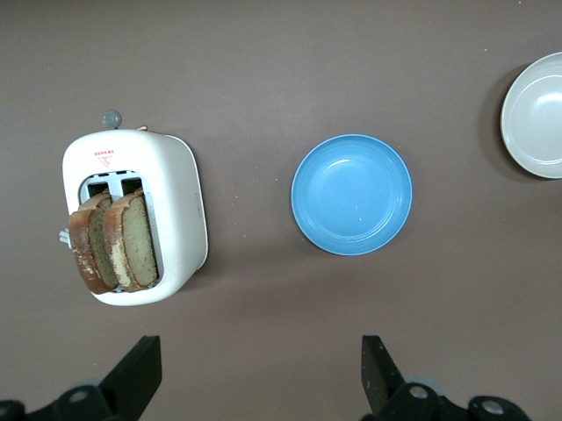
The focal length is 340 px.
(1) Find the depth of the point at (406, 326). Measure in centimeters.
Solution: 61.0 cm
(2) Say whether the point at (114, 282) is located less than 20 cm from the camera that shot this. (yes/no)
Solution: No
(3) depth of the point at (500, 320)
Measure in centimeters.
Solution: 61.1 cm
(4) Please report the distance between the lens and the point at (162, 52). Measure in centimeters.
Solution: 54.0 cm
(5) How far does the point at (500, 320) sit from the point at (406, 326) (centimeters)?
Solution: 17.2 cm
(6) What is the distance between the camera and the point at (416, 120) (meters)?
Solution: 0.560 m
